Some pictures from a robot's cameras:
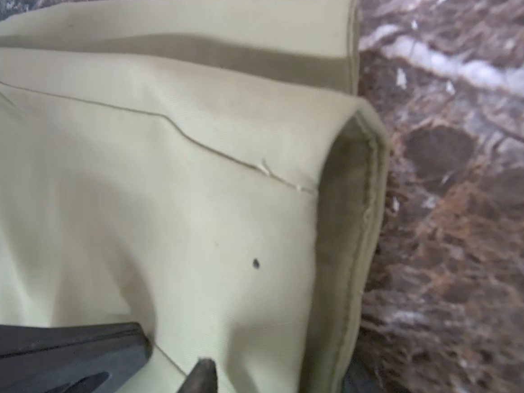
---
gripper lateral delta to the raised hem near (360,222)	2.5 cm right
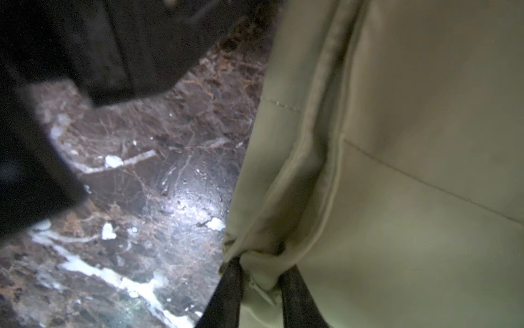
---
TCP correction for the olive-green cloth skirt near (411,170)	7.1 cm right, then 4.6 cm up
